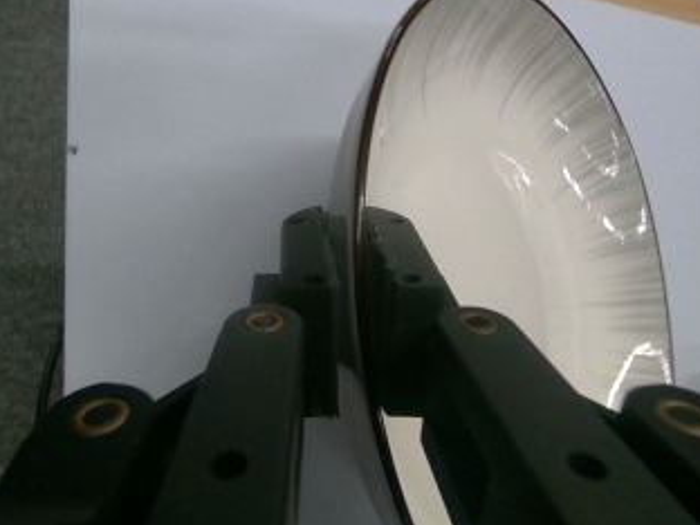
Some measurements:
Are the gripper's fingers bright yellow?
No, they're dark.
I need to know which of the plate at (510,218) and pixel (678,308) is farther from the camera. Answer in a sentence.
As for the plate at (510,218) and pixel (678,308), the farther away is pixel (678,308).
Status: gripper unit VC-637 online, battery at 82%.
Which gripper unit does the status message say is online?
The status message says gripper unit VC-637 is online.
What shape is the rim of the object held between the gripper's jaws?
The rim is round, appearing as an oval from this angle.
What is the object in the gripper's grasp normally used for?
Serving or holding food
